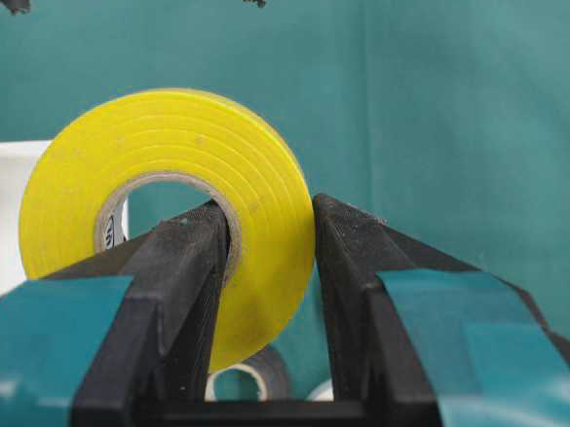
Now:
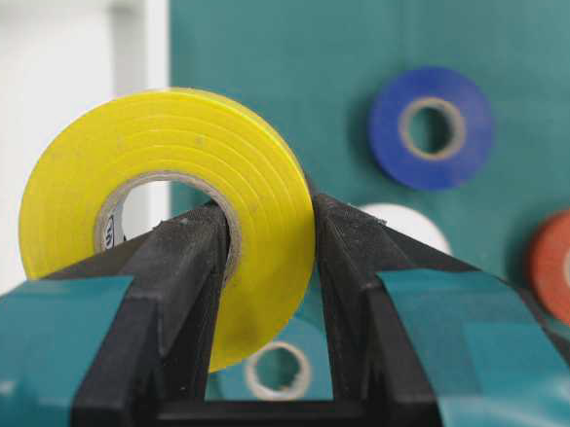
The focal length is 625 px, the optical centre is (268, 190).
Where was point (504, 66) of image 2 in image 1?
[468, 224]
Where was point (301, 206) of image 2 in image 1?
moved
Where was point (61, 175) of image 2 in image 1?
moved
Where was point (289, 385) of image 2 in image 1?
out of view
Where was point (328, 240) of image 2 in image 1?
on the gripper
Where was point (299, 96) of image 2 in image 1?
hidden
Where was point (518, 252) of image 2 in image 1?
hidden
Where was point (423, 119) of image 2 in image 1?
hidden
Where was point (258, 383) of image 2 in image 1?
out of view
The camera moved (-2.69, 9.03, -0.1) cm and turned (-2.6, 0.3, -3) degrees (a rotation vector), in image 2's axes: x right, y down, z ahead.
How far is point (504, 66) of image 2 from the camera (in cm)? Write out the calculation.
In image 1: (468, 224)
Lens distortion: small
Without the rotation = (468, 224) rotated by (2.6, -0.3, 3) degrees = (463, 206)
Disparity in y = 206 − 66 = 140 px
Pixels from centre = 206 − 190 = 16 px
Depth = (focal length × move down − pixels from centre × move ahead) / disparity = (625 × 9.03 − 16 × (-0.1)) / 140 = (5643.75 − (-1.6)) / 140 = 5645.35 / 140 = 40.3 cm
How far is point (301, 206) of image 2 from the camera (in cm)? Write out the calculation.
In image 1: it moved, so can't triangulate
Estimated depth ≈ 15.3 cm
